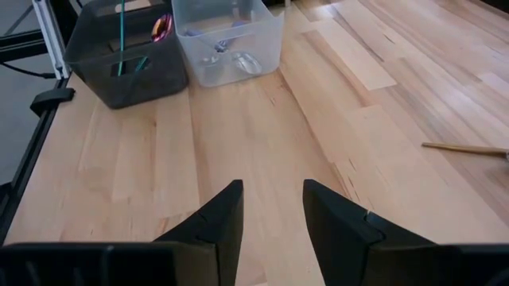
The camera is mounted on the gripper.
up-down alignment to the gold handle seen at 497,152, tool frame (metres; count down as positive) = +0.043
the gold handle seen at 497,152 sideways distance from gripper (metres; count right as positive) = +0.238
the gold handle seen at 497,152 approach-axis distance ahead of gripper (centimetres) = 14.5
